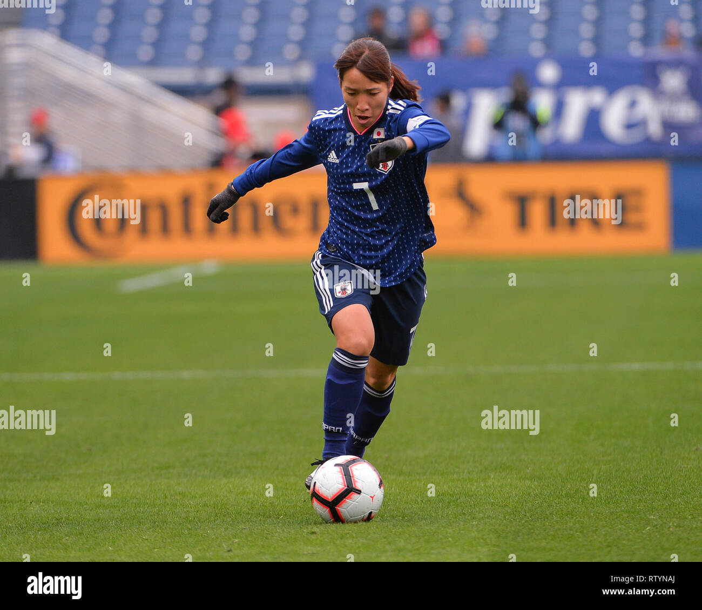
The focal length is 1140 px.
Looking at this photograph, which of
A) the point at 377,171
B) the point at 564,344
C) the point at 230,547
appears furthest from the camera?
the point at 564,344

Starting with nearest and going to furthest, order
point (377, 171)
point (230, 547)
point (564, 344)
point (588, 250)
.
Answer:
point (230, 547) < point (377, 171) < point (564, 344) < point (588, 250)

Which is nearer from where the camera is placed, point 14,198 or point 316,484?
point 316,484

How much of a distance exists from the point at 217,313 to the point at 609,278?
5169 millimetres

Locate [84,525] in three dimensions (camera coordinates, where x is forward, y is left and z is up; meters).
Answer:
(4.32, 1.01, -0.84)

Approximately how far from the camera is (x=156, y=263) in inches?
709

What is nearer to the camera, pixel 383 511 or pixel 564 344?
pixel 383 511

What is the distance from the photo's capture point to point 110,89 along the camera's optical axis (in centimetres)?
2205

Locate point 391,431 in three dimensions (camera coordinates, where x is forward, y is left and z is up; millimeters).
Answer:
(6285, -224, -698)

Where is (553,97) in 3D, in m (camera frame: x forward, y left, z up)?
(20.45, -3.62, 3.71)

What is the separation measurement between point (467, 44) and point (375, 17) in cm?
378

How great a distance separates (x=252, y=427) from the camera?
21.2 ft

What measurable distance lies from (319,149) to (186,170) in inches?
602

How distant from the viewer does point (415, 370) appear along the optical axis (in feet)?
27.9

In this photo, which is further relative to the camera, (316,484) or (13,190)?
(13,190)

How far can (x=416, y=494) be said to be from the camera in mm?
4754

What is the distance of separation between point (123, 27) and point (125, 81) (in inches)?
174

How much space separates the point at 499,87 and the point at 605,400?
14234mm

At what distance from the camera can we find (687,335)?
9562 millimetres

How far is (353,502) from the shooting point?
4293 millimetres

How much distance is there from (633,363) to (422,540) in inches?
188

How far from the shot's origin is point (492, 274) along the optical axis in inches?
606

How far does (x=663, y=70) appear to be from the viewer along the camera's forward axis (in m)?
20.1
